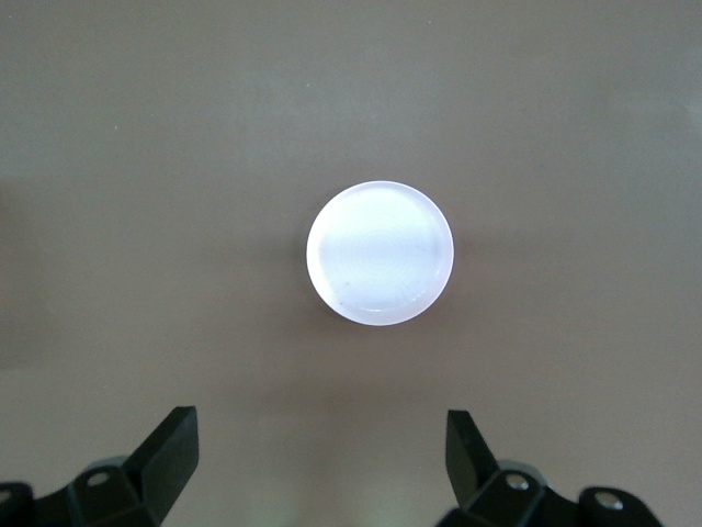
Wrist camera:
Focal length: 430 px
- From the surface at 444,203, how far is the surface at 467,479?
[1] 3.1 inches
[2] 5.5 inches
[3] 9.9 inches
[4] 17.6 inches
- 4
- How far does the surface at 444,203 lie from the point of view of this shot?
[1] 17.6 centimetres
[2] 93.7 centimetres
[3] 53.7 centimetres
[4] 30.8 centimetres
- 3
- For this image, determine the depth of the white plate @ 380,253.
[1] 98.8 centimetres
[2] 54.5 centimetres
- 2
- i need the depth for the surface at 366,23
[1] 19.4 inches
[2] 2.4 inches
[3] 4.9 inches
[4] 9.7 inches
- 1
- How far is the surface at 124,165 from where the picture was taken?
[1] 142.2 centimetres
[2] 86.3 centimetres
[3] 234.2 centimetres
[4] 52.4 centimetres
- 4
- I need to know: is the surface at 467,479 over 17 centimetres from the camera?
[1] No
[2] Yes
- 1
